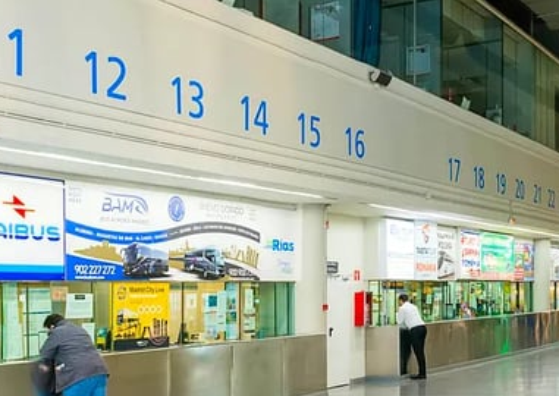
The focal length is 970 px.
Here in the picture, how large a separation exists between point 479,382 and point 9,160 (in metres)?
9.23

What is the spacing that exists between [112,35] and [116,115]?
0.73 meters

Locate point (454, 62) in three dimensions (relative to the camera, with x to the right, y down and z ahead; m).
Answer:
(3.02, -2.35, 16.91)

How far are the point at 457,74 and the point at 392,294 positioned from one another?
3998 millimetres

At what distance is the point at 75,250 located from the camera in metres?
9.51

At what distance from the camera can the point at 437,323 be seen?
17.6 m

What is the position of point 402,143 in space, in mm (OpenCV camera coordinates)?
(1848, -828, 14665)

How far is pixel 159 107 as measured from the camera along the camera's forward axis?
942cm

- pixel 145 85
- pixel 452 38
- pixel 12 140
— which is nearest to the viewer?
pixel 12 140

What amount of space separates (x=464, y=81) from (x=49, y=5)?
34.7 ft

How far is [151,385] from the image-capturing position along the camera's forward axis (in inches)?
402

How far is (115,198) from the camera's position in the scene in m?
10.1

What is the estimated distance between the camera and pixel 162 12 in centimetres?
952

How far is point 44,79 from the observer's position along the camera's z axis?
8096mm

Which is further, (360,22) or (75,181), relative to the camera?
(360,22)

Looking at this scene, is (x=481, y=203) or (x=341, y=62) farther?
(x=481, y=203)

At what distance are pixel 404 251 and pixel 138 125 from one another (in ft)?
27.5

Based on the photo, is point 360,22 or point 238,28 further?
point 360,22

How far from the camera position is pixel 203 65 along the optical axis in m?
10.1

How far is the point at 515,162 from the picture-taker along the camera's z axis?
19881mm

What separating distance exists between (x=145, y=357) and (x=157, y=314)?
577mm

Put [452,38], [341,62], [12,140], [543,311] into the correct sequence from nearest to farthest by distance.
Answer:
[12,140], [341,62], [452,38], [543,311]

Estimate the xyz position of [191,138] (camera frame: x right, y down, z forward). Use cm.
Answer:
(-89, -60, 983)
